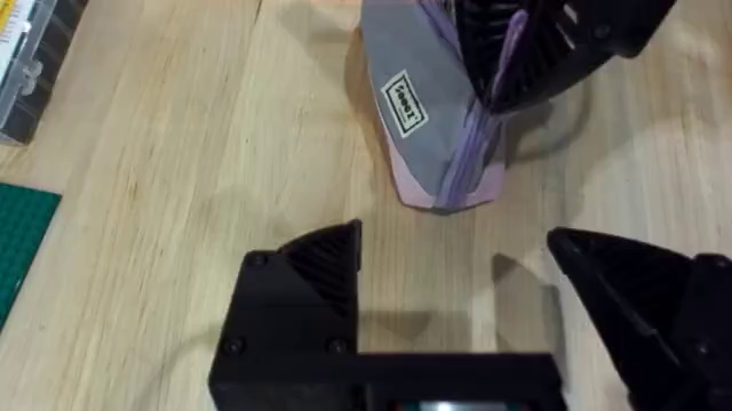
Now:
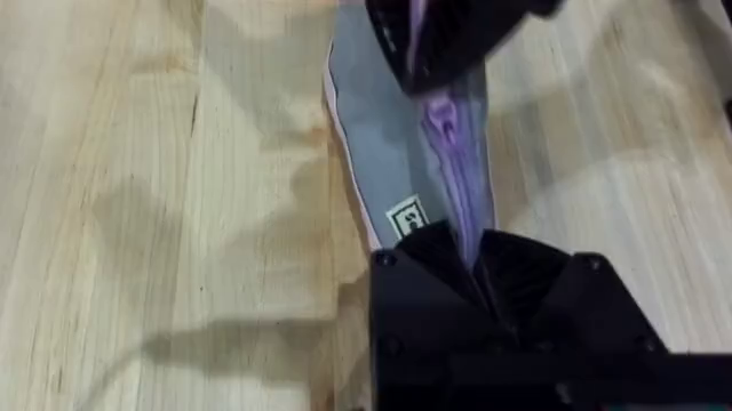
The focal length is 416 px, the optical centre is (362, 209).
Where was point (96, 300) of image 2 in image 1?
[167, 138]
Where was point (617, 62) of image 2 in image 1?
hidden
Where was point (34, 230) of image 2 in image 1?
[128, 81]
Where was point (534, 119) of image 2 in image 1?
hidden
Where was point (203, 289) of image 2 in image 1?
[248, 142]
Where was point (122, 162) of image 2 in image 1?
[198, 39]
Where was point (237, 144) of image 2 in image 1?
[290, 35]
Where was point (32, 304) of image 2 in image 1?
[121, 133]
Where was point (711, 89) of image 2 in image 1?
out of view
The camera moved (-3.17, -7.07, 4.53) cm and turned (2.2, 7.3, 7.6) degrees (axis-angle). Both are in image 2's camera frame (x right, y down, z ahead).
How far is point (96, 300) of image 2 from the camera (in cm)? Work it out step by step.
In image 1: (167, 138)
Lens distortion: small
With the camera's turn undone = (167, 138) rotated by (-2.2, -7.3, -7.6) degrees = (92, 182)
Parallax in y = 182 - 300 = -118 px
Pixels from centre = 182 - 209 = -27 px
Depth = (focal length * move down - pixels from centre * move ahead) / parallax = (416 * (-7.07) - (-27) * 4.53) / (-118) = (-2941.12 - (-122.31)) / (-118) = -2818.81 / (-118) = 23.9 cm
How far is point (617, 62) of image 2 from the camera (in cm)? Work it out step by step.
In image 1: hidden, so can't triangulate
Depth by eye ~ 34.3 cm
